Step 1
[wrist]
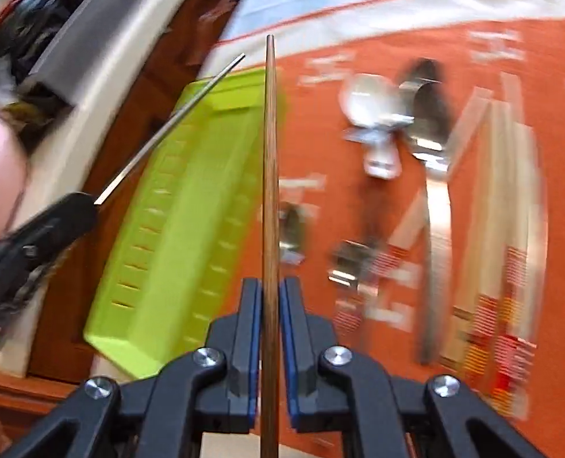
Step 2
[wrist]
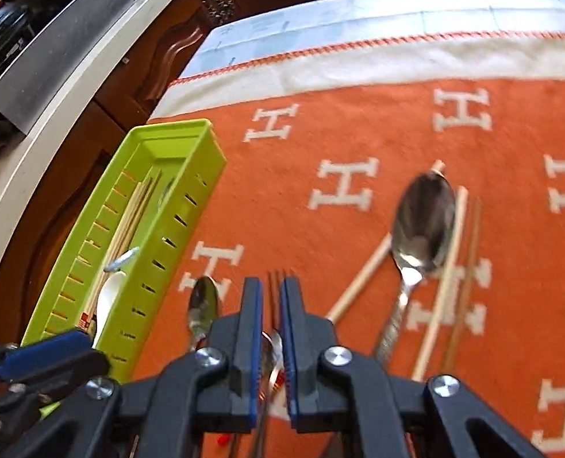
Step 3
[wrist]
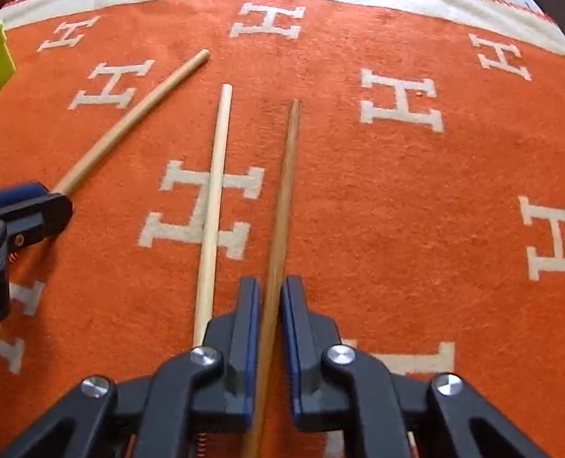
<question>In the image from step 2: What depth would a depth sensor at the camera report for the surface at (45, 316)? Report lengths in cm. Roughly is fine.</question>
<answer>27 cm</answer>
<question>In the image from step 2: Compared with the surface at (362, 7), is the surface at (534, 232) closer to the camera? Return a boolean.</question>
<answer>true</answer>
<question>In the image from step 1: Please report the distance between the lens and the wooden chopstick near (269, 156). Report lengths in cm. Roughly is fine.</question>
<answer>15 cm</answer>
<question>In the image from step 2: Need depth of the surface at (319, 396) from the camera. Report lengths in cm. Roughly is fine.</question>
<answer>8 cm</answer>
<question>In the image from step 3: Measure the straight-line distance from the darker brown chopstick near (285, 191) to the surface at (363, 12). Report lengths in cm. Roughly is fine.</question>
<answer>17 cm</answer>
